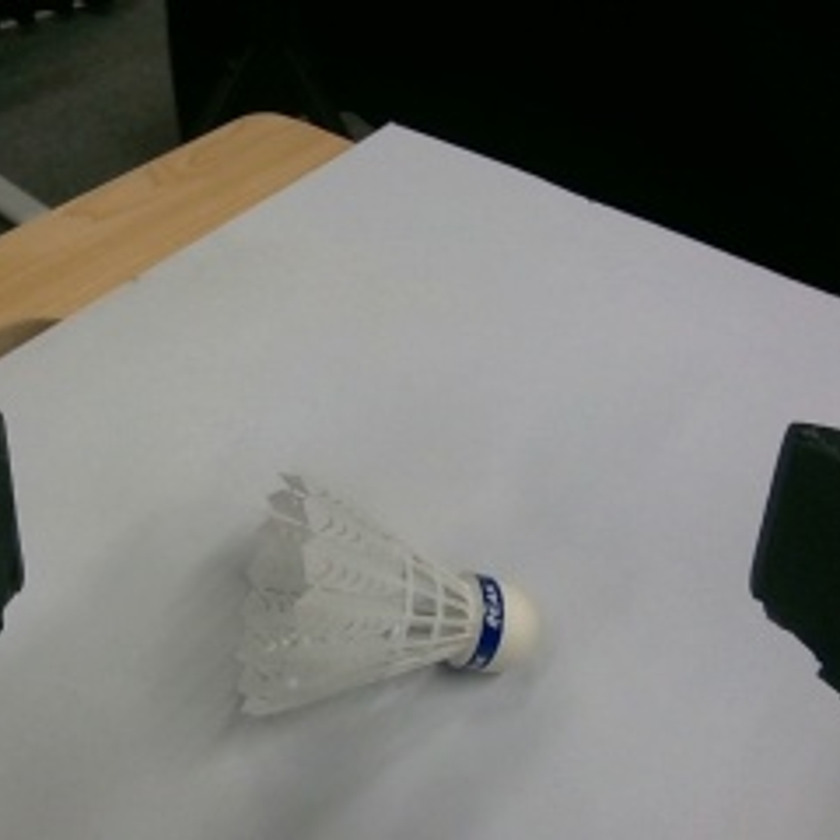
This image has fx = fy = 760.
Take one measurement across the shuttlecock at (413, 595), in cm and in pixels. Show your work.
Real size ≈ 8.1 cm
Edge pixels: (246, 595), (526, 595)
Apparent size = 526 − 246 = 280 px
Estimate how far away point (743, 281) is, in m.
0.349
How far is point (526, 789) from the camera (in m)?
0.194
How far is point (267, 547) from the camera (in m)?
0.235
